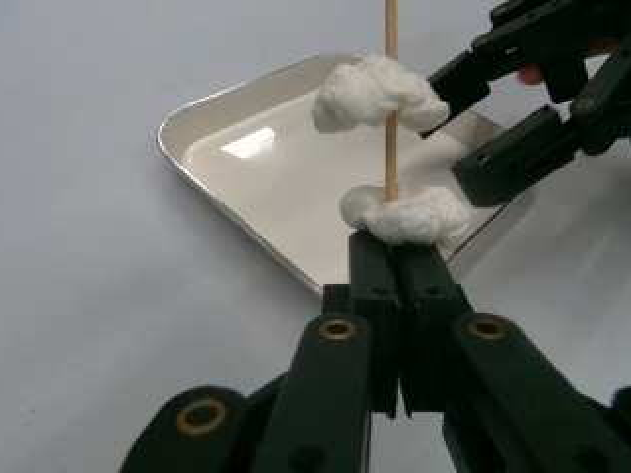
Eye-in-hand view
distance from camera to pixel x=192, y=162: 21.5 cm
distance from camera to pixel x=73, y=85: 25.7 cm
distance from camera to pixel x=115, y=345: 15.1 cm
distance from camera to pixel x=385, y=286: 8.0 cm
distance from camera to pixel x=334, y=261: 18.0 cm
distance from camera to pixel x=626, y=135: 13.2 cm
